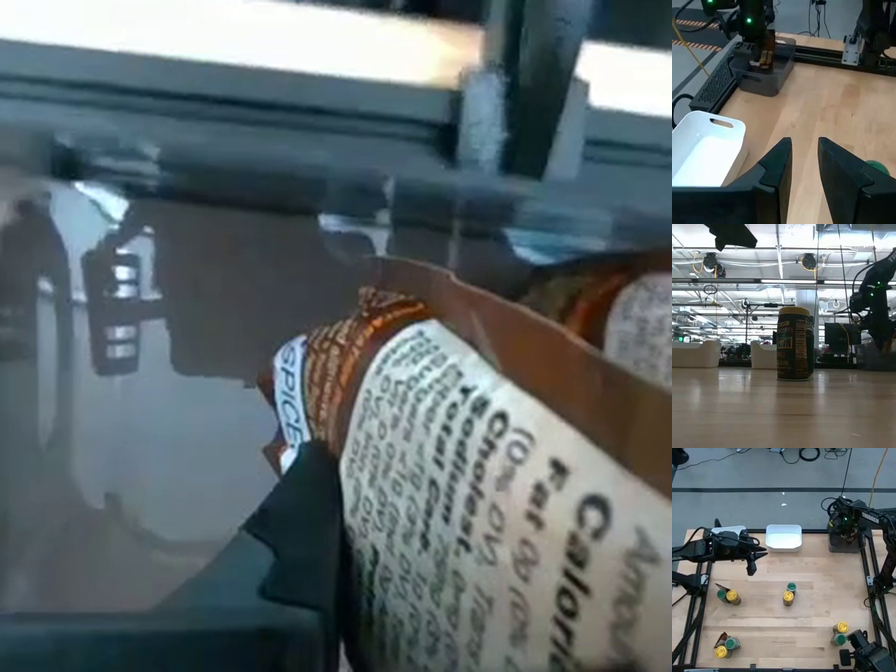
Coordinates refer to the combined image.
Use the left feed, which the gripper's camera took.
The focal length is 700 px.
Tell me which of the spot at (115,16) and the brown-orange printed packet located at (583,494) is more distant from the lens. Ranking the spot at (115,16) and the brown-orange printed packet located at (583,494) by depth, the farther comes out as the spot at (115,16).
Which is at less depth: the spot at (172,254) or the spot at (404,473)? In this photo, of the spot at (172,254) and the spot at (404,473), the one closer to the camera is the spot at (404,473).
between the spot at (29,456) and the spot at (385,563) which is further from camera Looking at the spot at (29,456) and the spot at (385,563), the one further back is the spot at (29,456).
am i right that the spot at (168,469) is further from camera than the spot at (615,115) yes
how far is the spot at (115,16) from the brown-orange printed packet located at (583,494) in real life The distance of the brown-orange printed packet located at (583,494) from the spot at (115,16) is about 126 mm.
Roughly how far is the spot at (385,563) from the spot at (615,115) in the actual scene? Measured point to point, the spot at (385,563) and the spot at (615,115) are 108 mm apart.
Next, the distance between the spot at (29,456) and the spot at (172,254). In the real scene, the spot at (29,456) and the spot at (172,254) are separated by 60 mm, point to point.
